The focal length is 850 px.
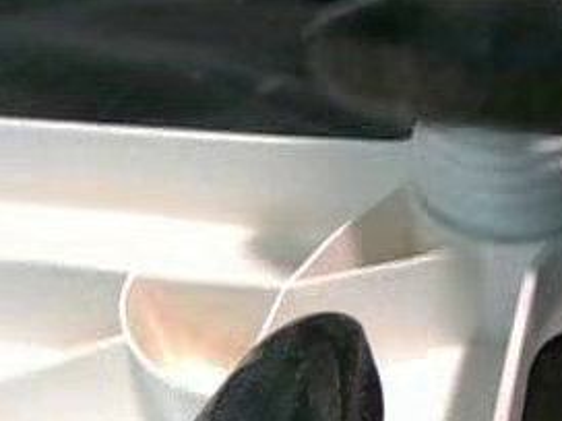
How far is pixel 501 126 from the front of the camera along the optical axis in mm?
154

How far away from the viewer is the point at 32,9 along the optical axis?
0.367 meters

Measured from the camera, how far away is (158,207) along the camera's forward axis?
0.788 feet

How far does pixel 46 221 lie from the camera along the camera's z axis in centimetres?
25.0

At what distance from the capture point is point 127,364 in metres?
0.192

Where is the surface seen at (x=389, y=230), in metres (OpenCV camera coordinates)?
(0.026, 0.005, 0.201)

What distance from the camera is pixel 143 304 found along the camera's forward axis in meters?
0.201

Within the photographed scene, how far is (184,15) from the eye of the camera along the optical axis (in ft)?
1.130

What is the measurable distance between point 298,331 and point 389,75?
78 millimetres

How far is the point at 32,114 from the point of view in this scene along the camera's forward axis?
0.313 meters

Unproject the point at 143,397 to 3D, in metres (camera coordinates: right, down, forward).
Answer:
(-0.029, 0.041, 0.191)

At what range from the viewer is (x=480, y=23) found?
14.3cm

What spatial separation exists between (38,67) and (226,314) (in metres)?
0.178

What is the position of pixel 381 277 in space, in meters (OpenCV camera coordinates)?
(0.023, 0.015, 0.188)
